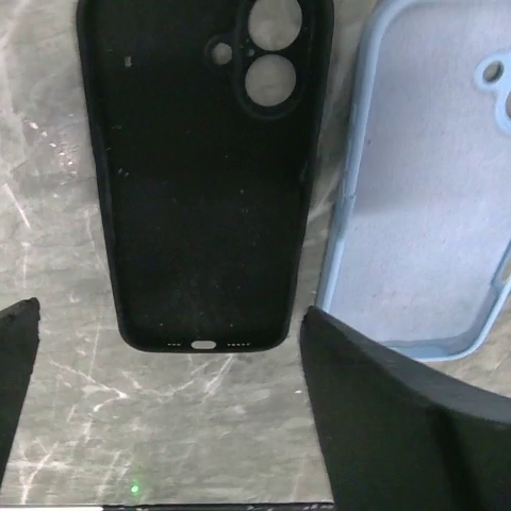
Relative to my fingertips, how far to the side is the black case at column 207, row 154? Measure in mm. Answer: 12 mm right.
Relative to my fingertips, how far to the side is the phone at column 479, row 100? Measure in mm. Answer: 103 mm right.
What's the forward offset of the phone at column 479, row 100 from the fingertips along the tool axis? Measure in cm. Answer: Around 5.7 cm.
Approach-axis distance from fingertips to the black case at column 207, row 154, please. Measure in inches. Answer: Around 2.1 in.
